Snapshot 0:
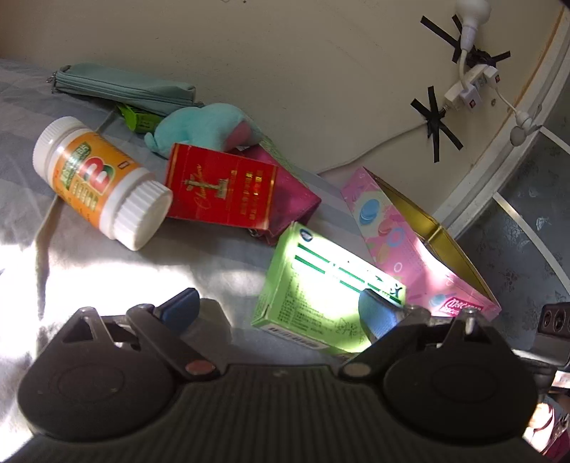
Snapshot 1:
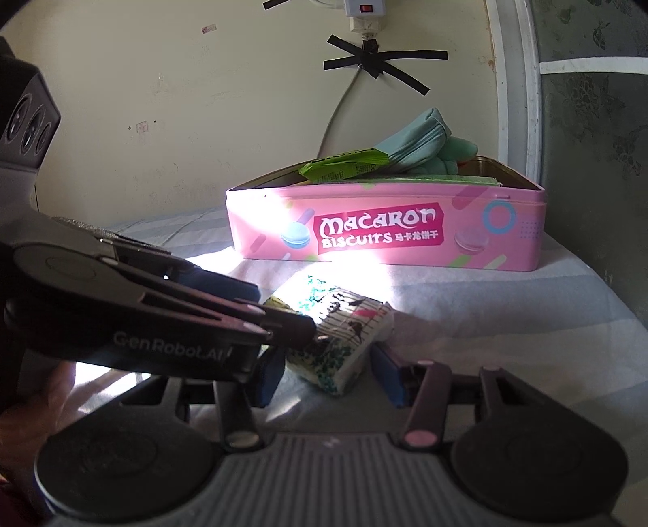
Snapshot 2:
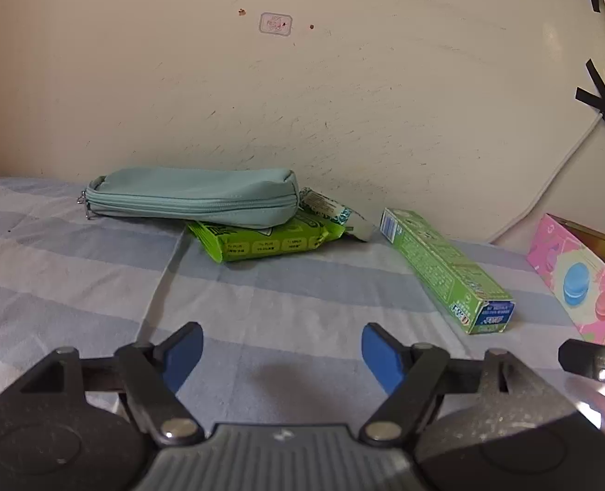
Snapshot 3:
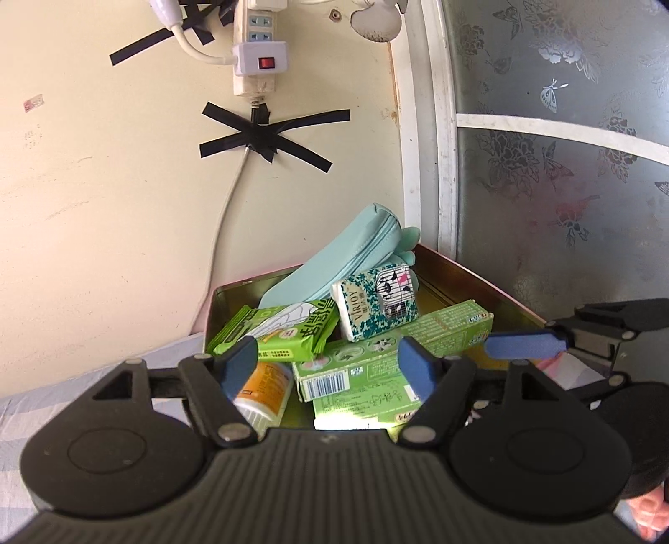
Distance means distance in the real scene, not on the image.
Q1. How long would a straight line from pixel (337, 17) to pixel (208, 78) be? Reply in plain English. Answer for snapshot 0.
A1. I get 23.1 cm.

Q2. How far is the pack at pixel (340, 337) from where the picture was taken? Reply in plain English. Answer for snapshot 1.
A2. Roughly 12.7 cm.

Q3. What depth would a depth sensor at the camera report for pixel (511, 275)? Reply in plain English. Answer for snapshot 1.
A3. About 21.9 cm from the camera.

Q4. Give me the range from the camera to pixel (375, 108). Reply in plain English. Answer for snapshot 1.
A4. Somewhere near 48.3 cm.

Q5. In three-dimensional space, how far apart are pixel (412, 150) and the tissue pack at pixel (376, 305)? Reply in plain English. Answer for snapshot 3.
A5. About 33.4 cm apart.

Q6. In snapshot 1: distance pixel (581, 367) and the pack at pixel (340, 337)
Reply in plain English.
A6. Somewhere around 14.6 cm.

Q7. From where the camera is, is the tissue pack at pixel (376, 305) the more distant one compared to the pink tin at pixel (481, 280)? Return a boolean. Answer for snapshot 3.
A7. false

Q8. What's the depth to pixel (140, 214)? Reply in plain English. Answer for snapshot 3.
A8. It's about 33.9 cm away.

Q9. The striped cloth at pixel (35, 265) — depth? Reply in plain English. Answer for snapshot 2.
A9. Depth: 20.8 cm.

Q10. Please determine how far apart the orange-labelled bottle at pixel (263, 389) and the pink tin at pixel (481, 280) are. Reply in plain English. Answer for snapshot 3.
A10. Roughly 24.8 cm.

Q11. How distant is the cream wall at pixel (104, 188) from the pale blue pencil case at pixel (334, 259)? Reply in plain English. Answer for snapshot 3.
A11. approx 29.5 cm

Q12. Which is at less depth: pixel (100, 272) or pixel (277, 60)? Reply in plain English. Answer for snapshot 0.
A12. Pixel (100, 272) is closer to the camera.

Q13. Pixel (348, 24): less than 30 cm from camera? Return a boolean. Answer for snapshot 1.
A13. false

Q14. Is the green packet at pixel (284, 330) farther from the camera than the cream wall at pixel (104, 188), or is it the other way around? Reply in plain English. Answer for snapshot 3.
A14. The cream wall is the farther one.

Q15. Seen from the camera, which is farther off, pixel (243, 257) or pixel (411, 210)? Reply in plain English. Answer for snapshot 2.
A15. It would be pixel (411, 210).

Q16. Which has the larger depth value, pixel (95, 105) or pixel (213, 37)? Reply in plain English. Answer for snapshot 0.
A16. It would be pixel (213, 37).

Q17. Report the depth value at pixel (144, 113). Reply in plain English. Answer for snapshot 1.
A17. Close to 47.6 cm.

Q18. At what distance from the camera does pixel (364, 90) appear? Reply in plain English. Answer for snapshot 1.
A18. Looks like 46.7 cm.

